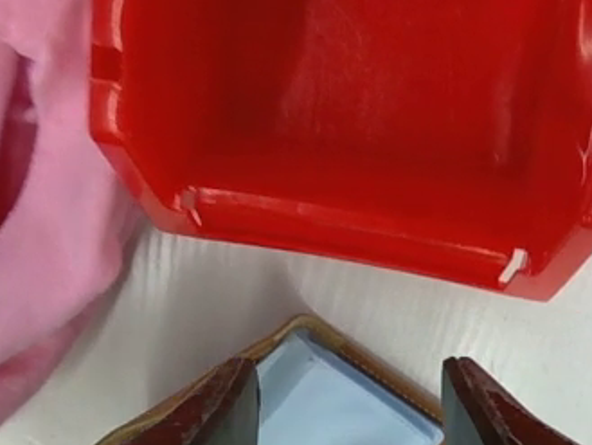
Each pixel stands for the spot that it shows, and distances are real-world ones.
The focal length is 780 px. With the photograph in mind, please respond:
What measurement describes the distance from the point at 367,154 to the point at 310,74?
3.0cm

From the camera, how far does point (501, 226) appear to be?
0.216m

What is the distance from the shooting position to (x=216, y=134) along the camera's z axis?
9.68 inches

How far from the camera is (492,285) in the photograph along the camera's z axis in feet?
0.738

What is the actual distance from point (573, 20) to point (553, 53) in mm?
21

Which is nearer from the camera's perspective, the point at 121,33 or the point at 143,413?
the point at 121,33

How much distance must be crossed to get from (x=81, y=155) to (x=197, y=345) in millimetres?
96

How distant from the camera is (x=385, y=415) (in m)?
0.276

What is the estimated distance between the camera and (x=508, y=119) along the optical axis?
0.782 ft

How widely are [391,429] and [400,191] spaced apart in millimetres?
97

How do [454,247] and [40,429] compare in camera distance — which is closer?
[454,247]

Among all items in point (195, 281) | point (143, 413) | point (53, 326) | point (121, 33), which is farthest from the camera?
point (143, 413)

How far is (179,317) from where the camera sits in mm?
283

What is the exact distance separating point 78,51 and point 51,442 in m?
0.176

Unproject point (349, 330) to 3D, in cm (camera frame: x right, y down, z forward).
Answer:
(1.9, 3.8, 27.2)

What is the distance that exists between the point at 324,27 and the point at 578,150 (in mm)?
94

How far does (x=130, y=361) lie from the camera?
0.960ft

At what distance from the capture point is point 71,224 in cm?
22.3

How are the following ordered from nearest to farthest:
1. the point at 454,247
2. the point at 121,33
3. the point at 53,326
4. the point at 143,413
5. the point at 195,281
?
1. the point at 121,33
2. the point at 454,247
3. the point at 53,326
4. the point at 195,281
5. the point at 143,413

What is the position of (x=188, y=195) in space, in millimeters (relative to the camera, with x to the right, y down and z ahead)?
(-29, -7, 217)

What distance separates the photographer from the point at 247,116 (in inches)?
9.97

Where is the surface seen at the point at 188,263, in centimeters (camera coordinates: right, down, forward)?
(-3.7, 1.5, 27.6)

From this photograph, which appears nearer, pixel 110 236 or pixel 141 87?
pixel 141 87
